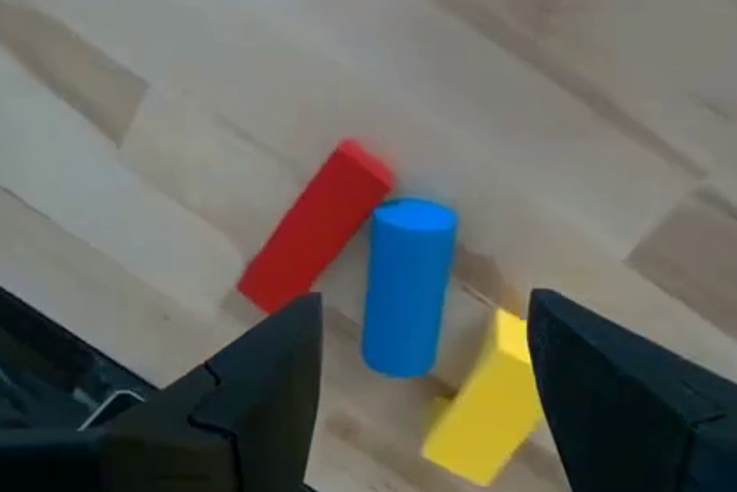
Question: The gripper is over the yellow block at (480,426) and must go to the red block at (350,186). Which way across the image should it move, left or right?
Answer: left

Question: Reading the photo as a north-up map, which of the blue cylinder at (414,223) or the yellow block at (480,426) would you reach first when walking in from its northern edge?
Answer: the blue cylinder

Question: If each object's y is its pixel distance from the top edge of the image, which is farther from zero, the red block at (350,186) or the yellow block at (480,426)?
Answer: the yellow block

